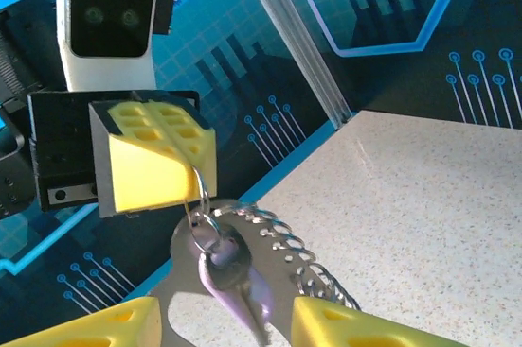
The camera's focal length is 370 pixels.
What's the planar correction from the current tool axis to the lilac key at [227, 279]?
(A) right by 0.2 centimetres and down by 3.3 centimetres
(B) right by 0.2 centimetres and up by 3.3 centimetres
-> (A) right by 0.2 centimetres and down by 3.3 centimetres
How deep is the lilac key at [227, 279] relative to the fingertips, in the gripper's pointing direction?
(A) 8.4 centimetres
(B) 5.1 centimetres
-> (B) 5.1 centimetres
